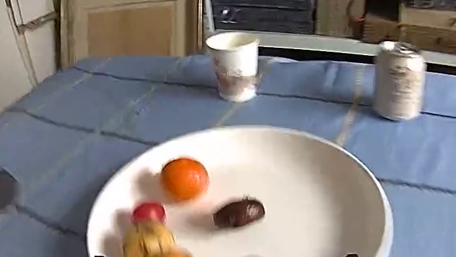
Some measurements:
Q: Tell me the distance from the viewpoint to the can. Measure in inches.
A: 17.8
Q: Teleop here, how wide is the paper cup so I can set the jaws (inches)?
A: 2.4
Q: The paper cup is how far from the camera (inches)?
A: 20.8
